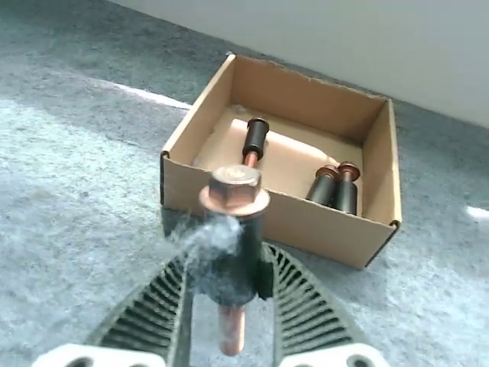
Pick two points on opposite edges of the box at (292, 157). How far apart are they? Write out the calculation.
Physical size: about 15.0 cm
Edge pixels: (181, 122), (399, 192)
Size in the image = sqrt((399 - 181)^2 + (192 - 122)^2) = 229 px
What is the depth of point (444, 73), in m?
0.393
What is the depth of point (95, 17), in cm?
42.9
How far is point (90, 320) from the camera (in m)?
0.184
